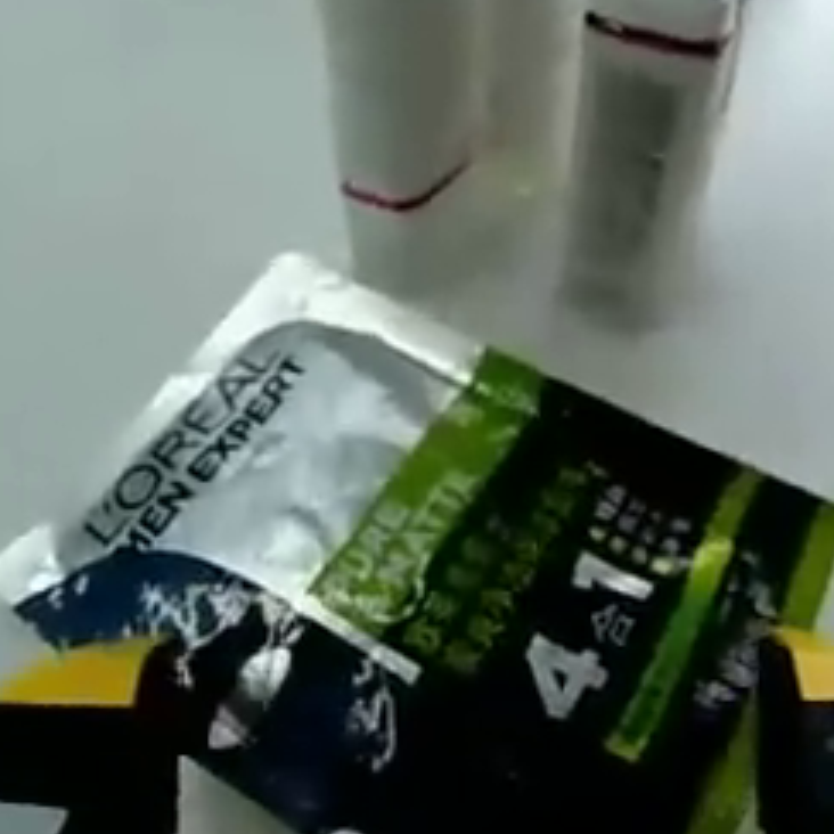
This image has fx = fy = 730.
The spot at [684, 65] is 0.077m above the table.
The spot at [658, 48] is 0.080m above the table.
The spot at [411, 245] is 0.018m above the table.
